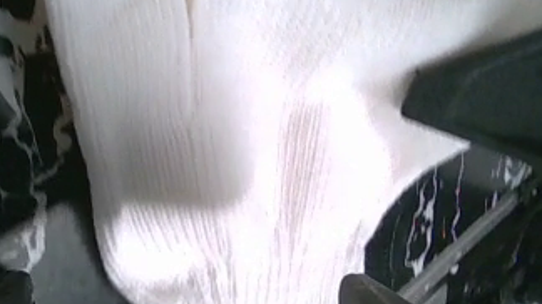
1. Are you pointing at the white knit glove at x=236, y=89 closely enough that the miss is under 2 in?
Yes.
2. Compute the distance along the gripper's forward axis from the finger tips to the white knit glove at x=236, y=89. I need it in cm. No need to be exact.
Approx. 5 cm.
